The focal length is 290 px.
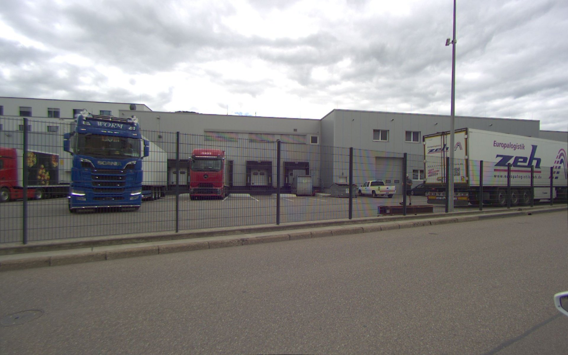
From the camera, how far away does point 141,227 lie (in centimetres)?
720

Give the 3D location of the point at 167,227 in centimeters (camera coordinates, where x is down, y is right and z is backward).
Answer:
(112, -289, -709)

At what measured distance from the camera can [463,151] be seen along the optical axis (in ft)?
48.7

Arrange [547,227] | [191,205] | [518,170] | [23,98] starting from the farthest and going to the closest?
[23,98], [518,170], [191,205], [547,227]

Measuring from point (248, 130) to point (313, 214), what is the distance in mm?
30417

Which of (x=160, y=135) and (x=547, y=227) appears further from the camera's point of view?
(x=160, y=135)

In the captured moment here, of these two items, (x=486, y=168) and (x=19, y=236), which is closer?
(x=19, y=236)

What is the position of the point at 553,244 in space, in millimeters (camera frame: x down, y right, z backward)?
(1461, 6286, -6861)

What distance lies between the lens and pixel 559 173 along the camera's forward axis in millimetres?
19575

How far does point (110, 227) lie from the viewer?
7.05m

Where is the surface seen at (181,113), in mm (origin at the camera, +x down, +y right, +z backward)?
(-8195, -13469, -37607)

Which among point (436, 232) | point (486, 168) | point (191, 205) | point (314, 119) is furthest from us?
point (314, 119)

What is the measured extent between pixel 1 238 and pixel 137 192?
6.23 m

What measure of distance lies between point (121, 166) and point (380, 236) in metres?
10.0

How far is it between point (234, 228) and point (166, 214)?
4085mm

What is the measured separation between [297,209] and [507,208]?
10129 millimetres

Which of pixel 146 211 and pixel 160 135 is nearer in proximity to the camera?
pixel 146 211

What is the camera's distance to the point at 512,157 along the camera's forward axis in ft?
55.6

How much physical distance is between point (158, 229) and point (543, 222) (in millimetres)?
12511

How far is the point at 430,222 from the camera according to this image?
9712 millimetres

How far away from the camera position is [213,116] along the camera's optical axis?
3829 centimetres

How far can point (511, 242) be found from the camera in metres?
7.04

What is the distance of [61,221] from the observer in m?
8.05
